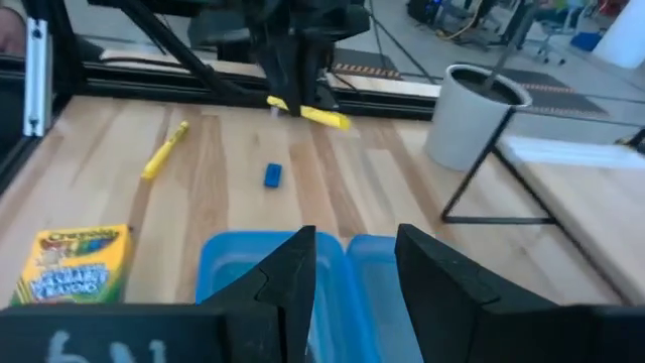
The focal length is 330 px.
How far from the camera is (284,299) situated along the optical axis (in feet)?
0.199

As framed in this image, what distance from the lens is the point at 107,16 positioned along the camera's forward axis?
103.63 inches

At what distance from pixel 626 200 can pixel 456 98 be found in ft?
0.808

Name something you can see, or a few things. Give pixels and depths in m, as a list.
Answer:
- tiny blue eraser (272, 175): 0.448 m

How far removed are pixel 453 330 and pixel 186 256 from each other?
1.058 ft

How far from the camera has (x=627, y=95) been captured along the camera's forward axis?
4150 millimetres

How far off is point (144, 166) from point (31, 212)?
12.1cm

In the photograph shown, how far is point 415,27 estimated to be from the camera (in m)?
4.550

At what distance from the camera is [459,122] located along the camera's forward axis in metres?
0.503

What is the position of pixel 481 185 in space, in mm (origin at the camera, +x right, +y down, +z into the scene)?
(261, 3, 548)

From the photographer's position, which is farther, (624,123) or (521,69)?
(521,69)

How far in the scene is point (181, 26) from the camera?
0.799m

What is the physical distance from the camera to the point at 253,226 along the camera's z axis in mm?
384

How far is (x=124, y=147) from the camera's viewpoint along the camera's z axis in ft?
1.427

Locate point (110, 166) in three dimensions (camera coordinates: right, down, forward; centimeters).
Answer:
(-27.1, -2.1, 40.6)

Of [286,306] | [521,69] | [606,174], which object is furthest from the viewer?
[521,69]

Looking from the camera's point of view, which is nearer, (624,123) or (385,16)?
(624,123)

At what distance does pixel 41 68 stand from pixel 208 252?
1.164 feet
